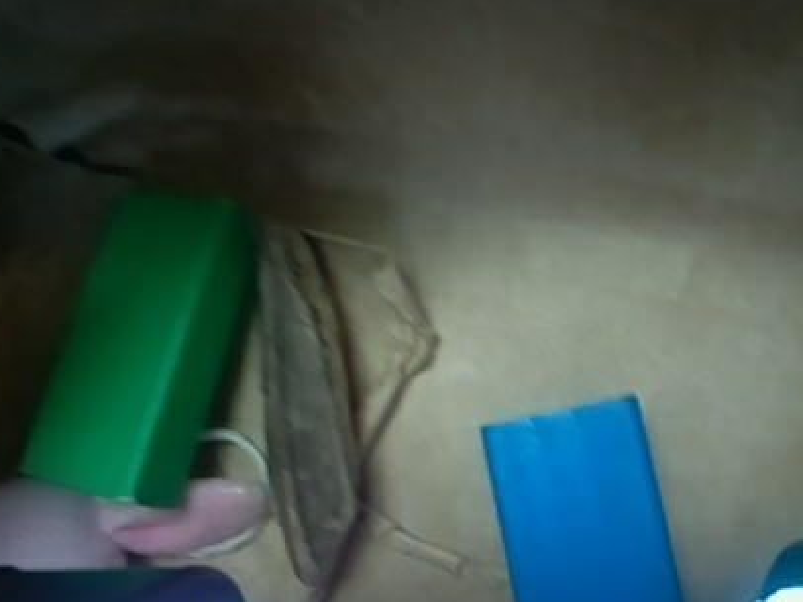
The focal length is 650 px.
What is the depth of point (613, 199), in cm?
12.8
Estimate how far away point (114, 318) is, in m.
0.126
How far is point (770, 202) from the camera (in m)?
0.120
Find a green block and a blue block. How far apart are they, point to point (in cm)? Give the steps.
Green block: pixel (171, 283), depth ≈ 12.5 cm
Blue block: pixel (597, 595), depth ≈ 11.3 cm
Gap across the image ≈ 9.9 cm
Depth gap = 12.5 − 11.3 = 1.2 cm
Straight-line distance = √(gap across the image² + depth gap²) = √(9.9² + 1.2²) = 10.0 cm
